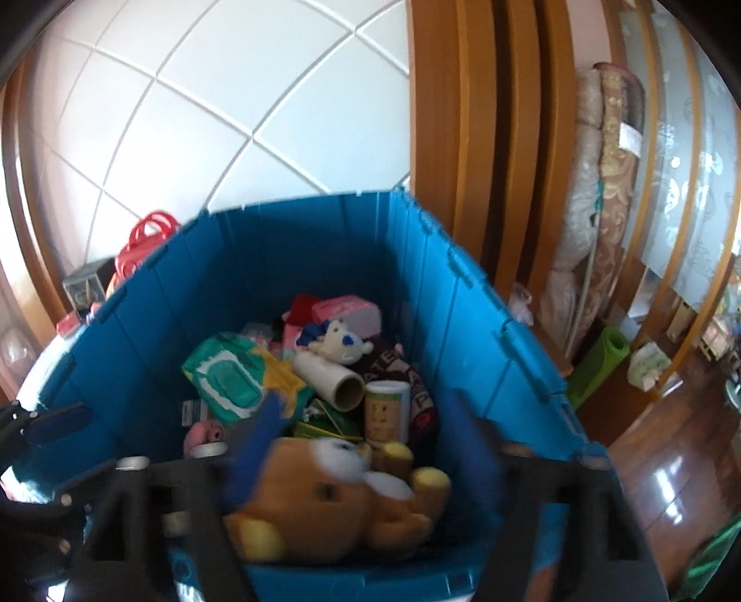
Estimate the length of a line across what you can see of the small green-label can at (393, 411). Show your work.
True span ~ 5.0 cm
Opposite edges: (364, 411), (409, 411)
Apparent span = 409 - 364 = 45 px
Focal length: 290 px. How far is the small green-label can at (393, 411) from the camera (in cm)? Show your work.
Depth = focal length * true span / apparent span = 290 * 5.0 / 45 = 32.2 cm
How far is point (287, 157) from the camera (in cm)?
68.7
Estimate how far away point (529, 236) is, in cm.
75.9
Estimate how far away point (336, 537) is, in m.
0.145
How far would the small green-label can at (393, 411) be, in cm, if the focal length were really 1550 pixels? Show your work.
Depth = focal length * true span / apparent span = 1550 * 5.0 / 45 = 172.2 cm
